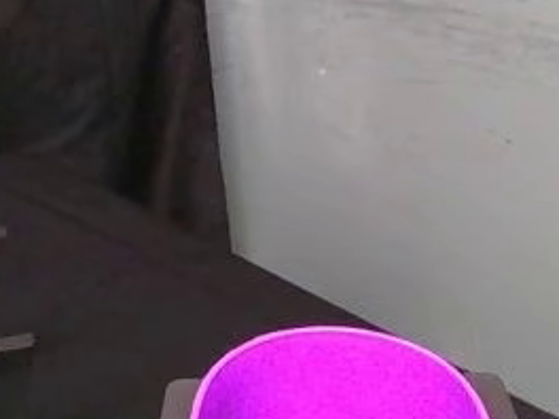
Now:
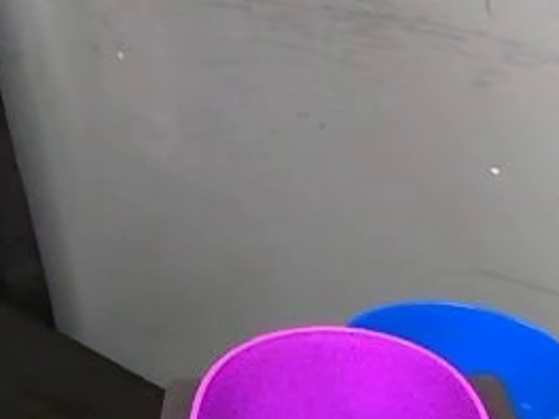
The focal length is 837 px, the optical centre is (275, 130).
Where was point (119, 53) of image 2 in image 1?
[322, 69]
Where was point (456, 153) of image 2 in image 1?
out of view
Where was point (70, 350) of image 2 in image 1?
[311, 298]
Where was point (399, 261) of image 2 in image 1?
out of view
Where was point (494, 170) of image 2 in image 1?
out of view
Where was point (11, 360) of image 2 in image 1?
[265, 301]
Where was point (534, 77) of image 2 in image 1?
out of view
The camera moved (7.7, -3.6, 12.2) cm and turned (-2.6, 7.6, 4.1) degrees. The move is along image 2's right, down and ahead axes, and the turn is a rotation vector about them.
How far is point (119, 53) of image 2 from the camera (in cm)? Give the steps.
Same point in image 1: (322, 69)
Lens distortion: small
Corrected for the turn = (322, 69) rotated by (2.6, -7.6, -4.1) degrees = (205, 31)
Shift in x = 205 - 119 = 86 px
Pixels from centre = 205 - 275 = -70 px
Depth = (focal length · move right - pixels from centre · move ahead) / shift = (837 · 7.7 - (-70) · 12.2) / 86 = (6444.9 - (-854)) / 86 = 7298.9 / 86 = 84.9 cm
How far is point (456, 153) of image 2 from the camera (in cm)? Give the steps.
Same point in image 1: out of view, so can't triangulate
Estimated depth ≈ 65.2 cm
